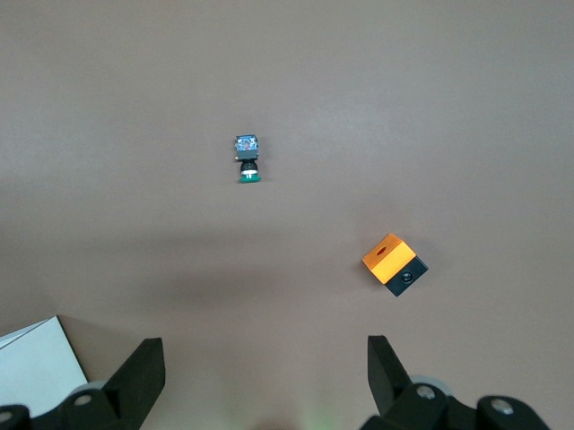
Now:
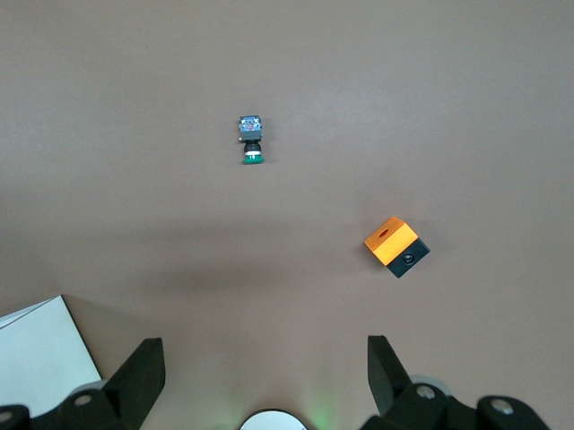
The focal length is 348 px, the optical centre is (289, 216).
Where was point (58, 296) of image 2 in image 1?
[54, 317]
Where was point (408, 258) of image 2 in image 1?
[406, 276]
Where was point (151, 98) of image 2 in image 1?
[147, 119]
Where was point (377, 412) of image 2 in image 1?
on the gripper
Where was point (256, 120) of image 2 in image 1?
[252, 139]
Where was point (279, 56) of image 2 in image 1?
[275, 76]
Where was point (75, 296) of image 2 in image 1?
[71, 316]
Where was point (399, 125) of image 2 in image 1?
[395, 143]
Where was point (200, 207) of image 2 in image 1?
[197, 226]
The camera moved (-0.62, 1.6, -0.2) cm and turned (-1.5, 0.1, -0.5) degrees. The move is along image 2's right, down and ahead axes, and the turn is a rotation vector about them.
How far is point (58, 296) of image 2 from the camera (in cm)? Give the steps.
Match in image 1: (54, 317)
Lens distortion: small
Corrected for the turn = (54, 317) rotated by (1.5, -0.1, 0.5) degrees = (54, 305)
Parallax in y = 305 - 296 = 9 px, too small to triangulate
Estimated depth: about 65.8 cm
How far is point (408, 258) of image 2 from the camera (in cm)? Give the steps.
Match in image 1: (406, 276)
Lens distortion: small
Corrected for the turn = (406, 276) rotated by (1.5, -0.1, 0.5) degrees = (404, 268)
Parallax in y = 268 - 258 = 10 px
Pixels from centre = 268 - 216 = 52 px
Depth = (focal length * move down - pixels from centre * move ahead) / parallax = (348 * 1.6 - 52 * (-0.2)) / 10 = (556.8 - (-10.4)) / 10 = 567.2 / 10 = 56.7 cm
